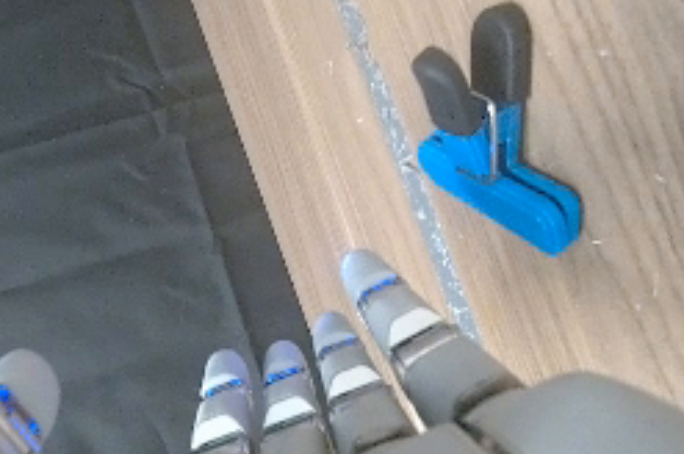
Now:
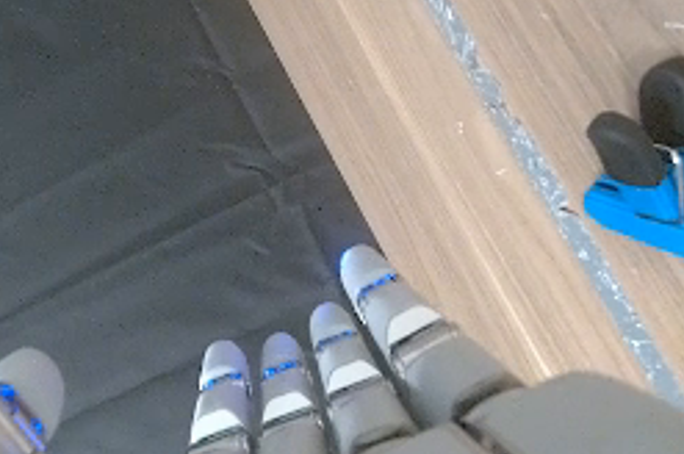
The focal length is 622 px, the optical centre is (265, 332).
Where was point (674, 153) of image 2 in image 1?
[491, 105]
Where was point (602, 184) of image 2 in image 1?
[434, 135]
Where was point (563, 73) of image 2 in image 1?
[416, 13]
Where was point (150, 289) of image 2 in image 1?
[9, 196]
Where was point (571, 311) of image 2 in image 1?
[409, 274]
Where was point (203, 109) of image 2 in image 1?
[92, 11]
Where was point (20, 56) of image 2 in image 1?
out of view
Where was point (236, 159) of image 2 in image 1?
[121, 72]
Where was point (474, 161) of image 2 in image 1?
[339, 106]
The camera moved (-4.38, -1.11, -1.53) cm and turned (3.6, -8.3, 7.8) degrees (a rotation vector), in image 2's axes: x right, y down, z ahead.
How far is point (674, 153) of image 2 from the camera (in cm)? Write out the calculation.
Match in image 1: (491, 105)
Lens distortion: small, but non-square pixels can throw off triangulation
Estimated depth ≈ 20.1 cm
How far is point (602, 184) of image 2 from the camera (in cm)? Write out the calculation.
Match in image 1: (434, 135)
Lens distortion: small, but non-square pixels can throw off triangulation
Estimated depth ≈ 24.8 cm
